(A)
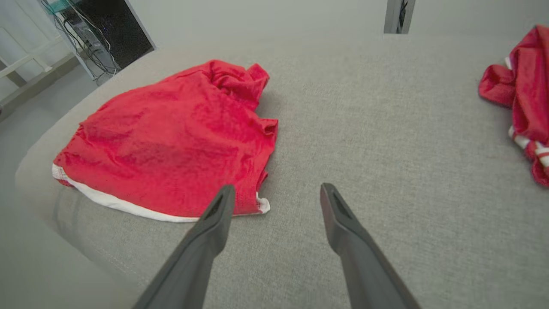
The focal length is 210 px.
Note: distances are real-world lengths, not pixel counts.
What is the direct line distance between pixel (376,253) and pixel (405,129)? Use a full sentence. Pixel (405,129) lies at a distance from pixel (376,253) of about 18.1 cm.
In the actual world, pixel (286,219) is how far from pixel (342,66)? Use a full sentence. The 3D distance between pixel (286,219) and pixel (342,66) comes to 23.3 cm.
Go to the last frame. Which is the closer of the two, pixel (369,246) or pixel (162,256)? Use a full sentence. Of pixel (369,246) and pixel (162,256), the one in front from the camera's view is pixel (369,246).
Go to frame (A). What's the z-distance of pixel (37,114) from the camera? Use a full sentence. The distance from the camera to pixel (37,114) is 147.0 cm.
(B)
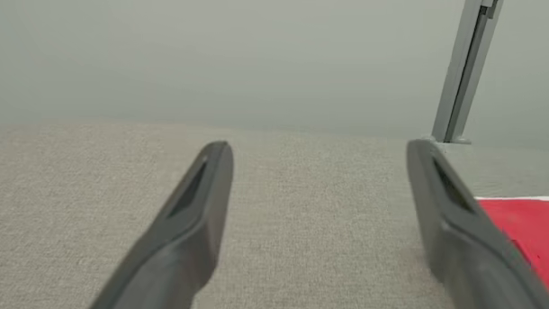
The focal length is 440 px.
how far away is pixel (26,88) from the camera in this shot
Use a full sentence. Measured from the camera, pixel (26,88) is 79.9 cm away.
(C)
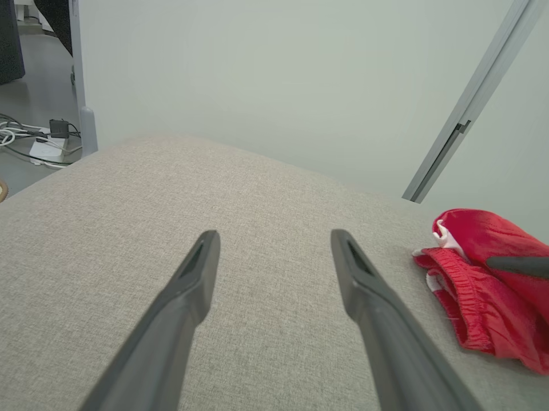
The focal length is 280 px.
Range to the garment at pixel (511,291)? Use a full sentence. Relative to the camera, the garment at pixel (511,291) sits at a depth of 24.4 cm.
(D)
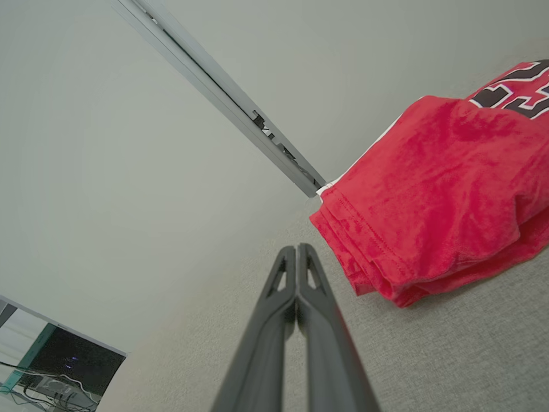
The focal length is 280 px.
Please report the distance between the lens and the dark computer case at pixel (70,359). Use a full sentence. As far as I can tell, the dark computer case at pixel (70,359) is 150.9 cm from the camera.
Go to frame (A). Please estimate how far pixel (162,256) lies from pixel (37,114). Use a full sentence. A string stretched from pixel (162,256) to pixel (37,114) would measure 212.1 cm.
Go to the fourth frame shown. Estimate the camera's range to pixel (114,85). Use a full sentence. The z-distance from the camera to pixel (114,85) is 66.6 cm.
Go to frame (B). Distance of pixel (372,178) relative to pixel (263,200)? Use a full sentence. Going straight from pixel (263,200) to pixel (372,178) covers 11.2 cm.
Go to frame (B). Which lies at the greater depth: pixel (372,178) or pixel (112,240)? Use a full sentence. Comparing pixel (112,240) and pixel (372,178), the more distant object is pixel (372,178).
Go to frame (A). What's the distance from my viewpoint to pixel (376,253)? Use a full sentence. The z-distance from the camera to pixel (376,253) is 6.8 cm.
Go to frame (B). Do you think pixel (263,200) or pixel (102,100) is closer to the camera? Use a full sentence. Between pixel (263,200) and pixel (102,100), the one more in the foreground is pixel (263,200).
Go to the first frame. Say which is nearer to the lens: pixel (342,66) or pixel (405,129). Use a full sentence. Of pixel (342,66) and pixel (405,129), the camera is closer to pixel (405,129).
